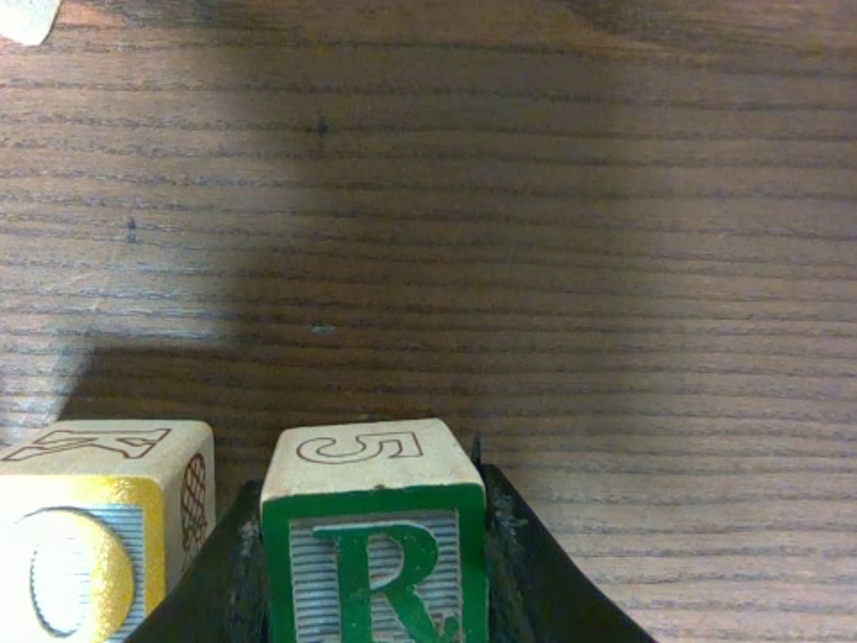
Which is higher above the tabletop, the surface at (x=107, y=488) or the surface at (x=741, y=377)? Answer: The surface at (x=107, y=488).
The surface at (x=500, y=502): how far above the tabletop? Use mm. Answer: About 32 millimeters.
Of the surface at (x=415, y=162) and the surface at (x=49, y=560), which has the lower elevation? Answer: The surface at (x=415, y=162).
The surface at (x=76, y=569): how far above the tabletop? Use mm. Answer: About 30 millimeters.
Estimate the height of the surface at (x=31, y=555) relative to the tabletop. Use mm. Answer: About 30 millimeters.
